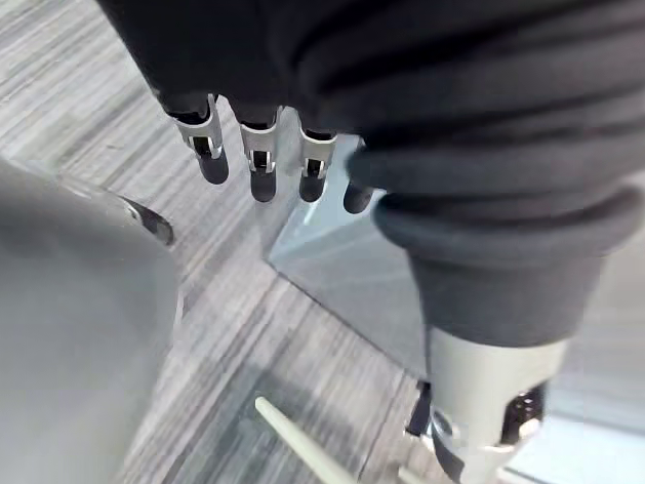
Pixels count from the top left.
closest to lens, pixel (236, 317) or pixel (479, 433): Pixel (479, 433)
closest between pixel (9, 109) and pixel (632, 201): Pixel (632, 201)
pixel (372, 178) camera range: 7 centimetres
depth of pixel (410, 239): 7 centimetres
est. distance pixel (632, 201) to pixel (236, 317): 59 centimetres
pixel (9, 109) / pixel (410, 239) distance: 73 centimetres
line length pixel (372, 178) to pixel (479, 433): 11 centimetres
